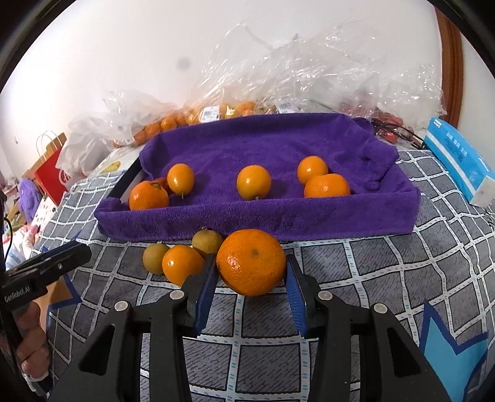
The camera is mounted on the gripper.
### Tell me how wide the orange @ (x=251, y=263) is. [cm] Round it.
4

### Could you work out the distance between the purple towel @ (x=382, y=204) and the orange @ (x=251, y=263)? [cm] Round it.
11

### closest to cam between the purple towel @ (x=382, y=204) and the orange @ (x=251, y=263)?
orange

